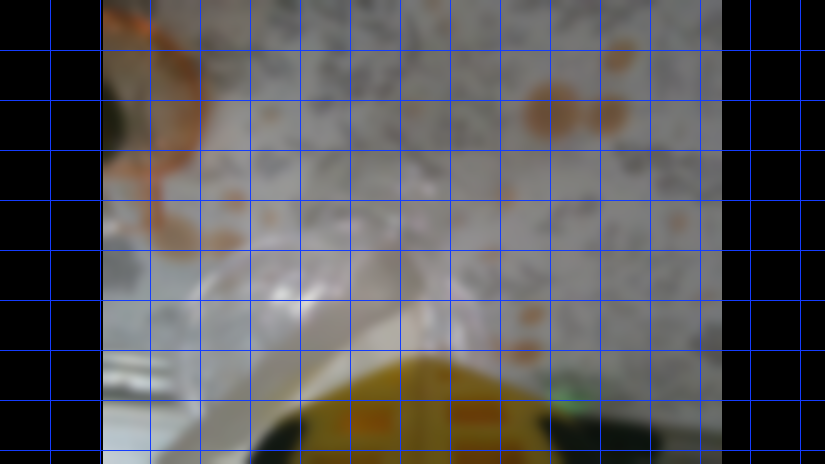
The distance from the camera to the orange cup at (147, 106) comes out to 0.25m.
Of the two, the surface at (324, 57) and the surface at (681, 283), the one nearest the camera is the surface at (324, 57).
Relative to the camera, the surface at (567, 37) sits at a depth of 0.25m.
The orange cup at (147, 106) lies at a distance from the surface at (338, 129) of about 0.13m.
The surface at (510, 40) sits 0.25m from the camera.
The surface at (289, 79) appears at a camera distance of 0.25m.
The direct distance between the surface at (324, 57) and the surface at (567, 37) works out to 0.16m.
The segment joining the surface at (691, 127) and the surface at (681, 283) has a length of 0.13m.
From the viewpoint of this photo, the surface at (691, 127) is 0.27m away.
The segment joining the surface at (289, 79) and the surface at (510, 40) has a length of 0.15m.
